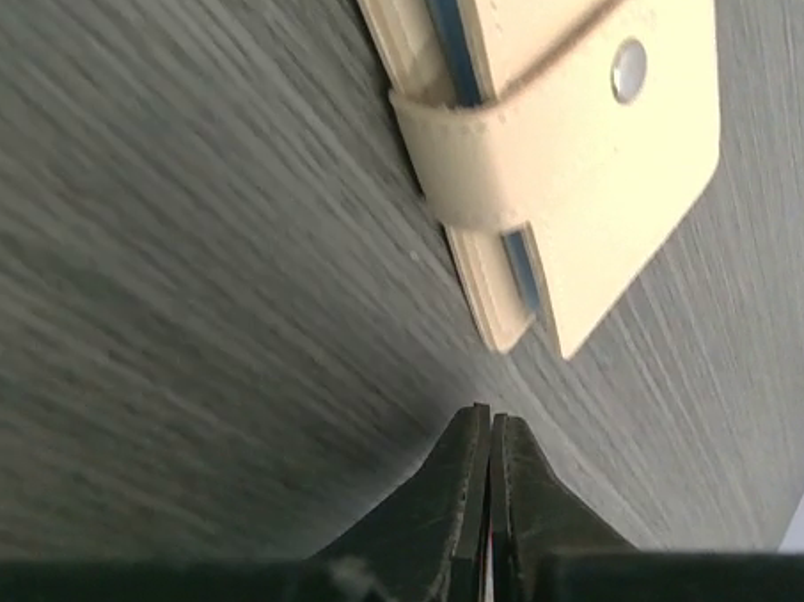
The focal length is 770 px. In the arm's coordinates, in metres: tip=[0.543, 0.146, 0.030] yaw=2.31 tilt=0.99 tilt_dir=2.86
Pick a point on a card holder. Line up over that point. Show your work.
Card holder: pixel (572, 166)
Going straight down, the gripper lands at: (448, 410)
Gap right in the picture ≈ 0.004 m
Gap up in the picture ≈ 0.052 m
Picture right, in the arm's axes = (cos(yaw), sin(yaw)) = (cos(2.31), sin(2.31)) = (-0.674, 0.739)
Picture up, in the arm's axes = (-sin(yaw), cos(yaw)) = (-0.739, -0.674)
Move = gap right * picture right + gap up * picture up = 0.004 * (-0.674, 0.739) + 0.052 * (-0.739, -0.674) = (-0.041, -0.032) m
Target = tip + move = (0.543, 0.146) + (-0.041, -0.032) = (0.502, 0.114) m
Distance to move = sqrt((-0.041)^2 + (-0.032)^2) = 0.052 m
Lined up before moving (within 0.02 m)? 0.052 >= 0.02, so no
